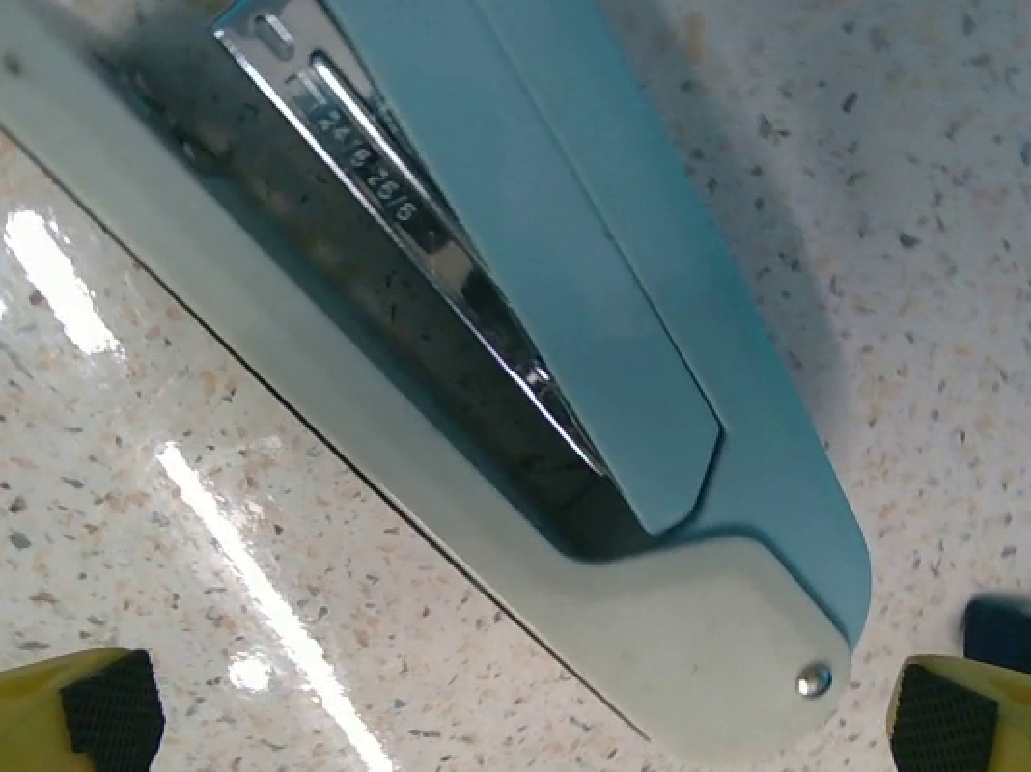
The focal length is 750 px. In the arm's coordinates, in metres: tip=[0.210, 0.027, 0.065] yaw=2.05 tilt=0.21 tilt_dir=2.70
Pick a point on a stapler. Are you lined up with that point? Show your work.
Stapler: pixel (643, 498)
Where the gripper would land: (502, 626)
Error right in the image ≈ 0.021 m
Error up in the image ≈ 0.016 m
Image right, in the arm's axes = (cos(yaw), sin(yaw)) = (cos(2.05), sin(2.05)) = (-0.461, 0.887)
Image up, in the arm's axes = (-sin(yaw), cos(yaw)) = (-0.887, -0.461)
Move = error right * image right + error up * image up = 0.021 * (-0.461, 0.887) + 0.016 * (-0.887, -0.461) = (-0.024, 0.011) m
Target = tip + move = (0.210, 0.027) + (-0.024, 0.011) = (0.186, 0.038) m
Distance to move = sqrt((-0.024)^2 + 0.011^2) = 0.026 m
Lined up (within 0.02 m)? 0.026 >= 0.02, so no
